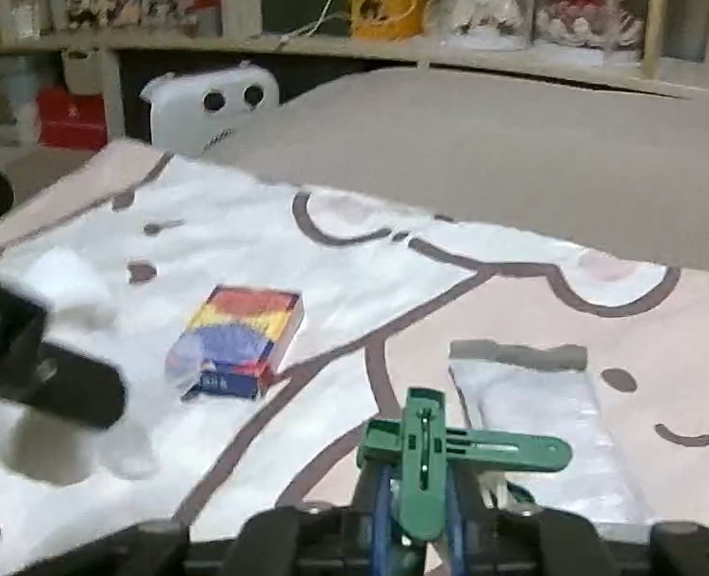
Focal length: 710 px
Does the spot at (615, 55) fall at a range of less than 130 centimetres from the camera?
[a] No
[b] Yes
[b]

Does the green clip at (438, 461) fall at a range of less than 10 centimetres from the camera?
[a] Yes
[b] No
[b]

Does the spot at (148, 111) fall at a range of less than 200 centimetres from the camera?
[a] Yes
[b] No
[a]

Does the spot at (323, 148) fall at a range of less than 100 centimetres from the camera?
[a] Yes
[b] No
[a]

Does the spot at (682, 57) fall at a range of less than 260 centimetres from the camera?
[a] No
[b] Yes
[b]

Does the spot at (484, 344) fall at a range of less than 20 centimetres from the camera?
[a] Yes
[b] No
[b]

